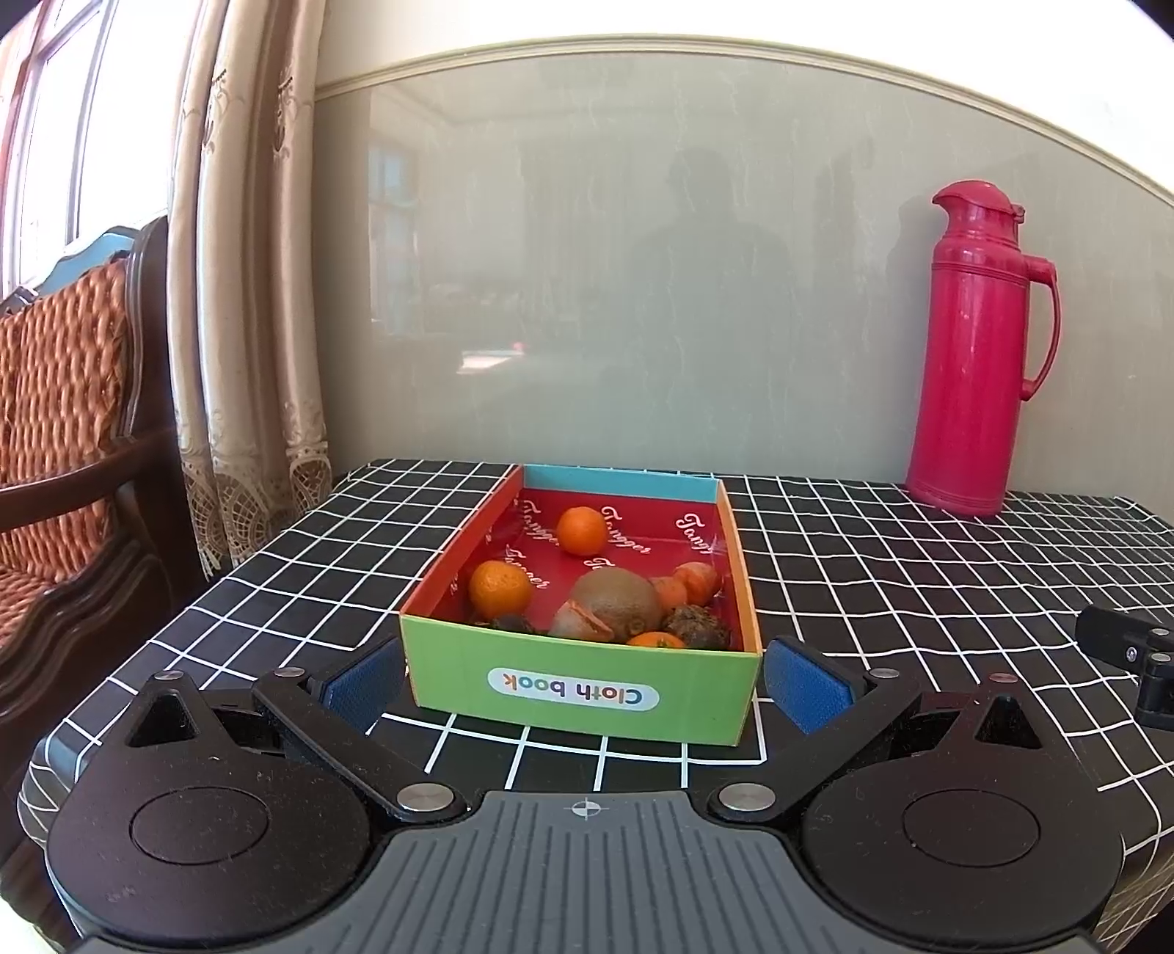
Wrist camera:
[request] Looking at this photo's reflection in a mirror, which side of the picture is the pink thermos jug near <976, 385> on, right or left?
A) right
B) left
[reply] B) left
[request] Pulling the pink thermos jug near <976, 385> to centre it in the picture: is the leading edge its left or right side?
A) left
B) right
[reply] A) left
